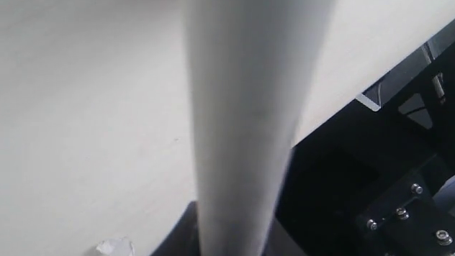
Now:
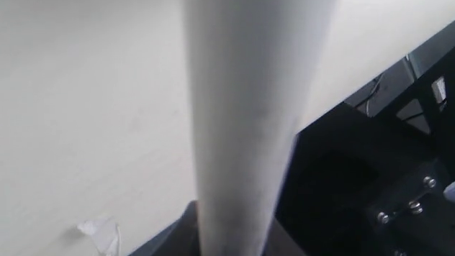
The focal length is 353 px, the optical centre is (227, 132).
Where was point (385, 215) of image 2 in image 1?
[374, 222]
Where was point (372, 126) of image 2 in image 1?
[375, 121]
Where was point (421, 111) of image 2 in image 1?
[423, 105]
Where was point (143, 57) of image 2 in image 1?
[141, 97]
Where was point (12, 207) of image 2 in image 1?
[40, 235]
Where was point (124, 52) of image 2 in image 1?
[124, 94]
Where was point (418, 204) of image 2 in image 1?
[405, 211]
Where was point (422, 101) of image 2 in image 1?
[424, 96]
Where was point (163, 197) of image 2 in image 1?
[169, 217]
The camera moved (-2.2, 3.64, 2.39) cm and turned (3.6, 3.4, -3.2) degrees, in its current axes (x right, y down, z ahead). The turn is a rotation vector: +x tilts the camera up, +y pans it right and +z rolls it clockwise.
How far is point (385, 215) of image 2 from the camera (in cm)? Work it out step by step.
In image 1: (374, 222)
Lens distortion: small
Without the rotation = (374, 222) rotated by (-3.6, -3.4, 3.2) degrees = (347, 251)
Parallax in x = 347 - 385 = -38 px
Pixels from centre = 347 - 227 = 120 px
Depth = (focal length × move right - pixels from centre × move ahead) / parallax = (353 × (-2.2) - 120 × 2.39) / (-38) = (-776.6 - 286.8) / (-38) = -1063.4 / (-38) = 28.0 cm
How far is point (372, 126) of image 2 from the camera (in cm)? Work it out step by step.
In image 1: (375, 121)
Lens distortion: small
Without the rotation = (375, 121) rotated by (-3.6, -3.4, 3.2) degrees = (351, 151)
Parallax in y = 151 - 126 = 25 px
Pixels from centre = 151 - 132 = 19 px
Depth = (focal length × move down - pixels from centre × move ahead) / parallax = (353 × 3.64 - 19 × 2.39) / 25 = (1284.92 - 45.41) / 25 = 1239.51 / 25 = 49.6 cm
